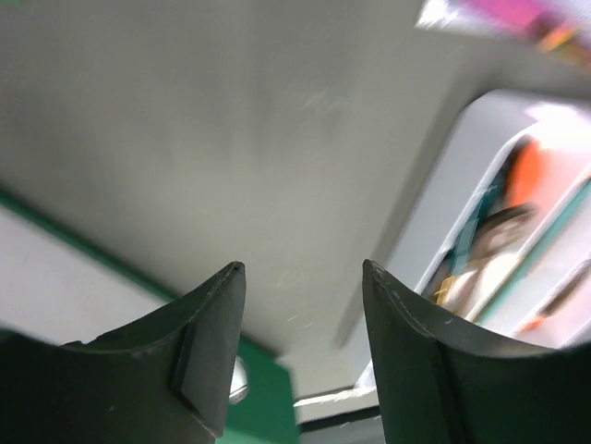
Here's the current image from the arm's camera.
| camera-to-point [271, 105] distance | 6.6 in |
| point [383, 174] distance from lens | 8.5 in |
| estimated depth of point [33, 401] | 1.6 in |
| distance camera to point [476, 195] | 7.5 in |
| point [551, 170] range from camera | 8.9 in |
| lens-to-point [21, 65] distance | 5.2 in |
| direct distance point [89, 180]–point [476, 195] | 7.7 in |
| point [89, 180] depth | 6.6 in |
